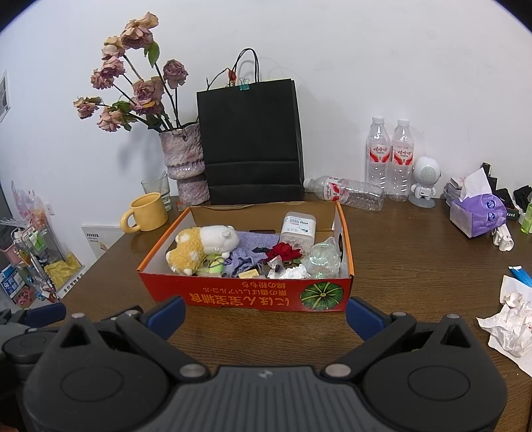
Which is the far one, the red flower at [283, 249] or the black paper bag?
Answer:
Out of the red flower at [283, 249] and the black paper bag, the one further from the camera is the black paper bag.
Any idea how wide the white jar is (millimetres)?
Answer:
The breadth of the white jar is about 62 mm.
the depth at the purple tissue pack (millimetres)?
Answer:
The distance from the camera to the purple tissue pack comes out to 398 mm.
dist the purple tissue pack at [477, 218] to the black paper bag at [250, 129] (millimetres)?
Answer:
The distance separating the purple tissue pack at [477, 218] and the black paper bag at [250, 129] is roughly 576 mm.
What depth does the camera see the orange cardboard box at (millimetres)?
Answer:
From the viewpoint of this photo, the orange cardboard box is 337 mm away.
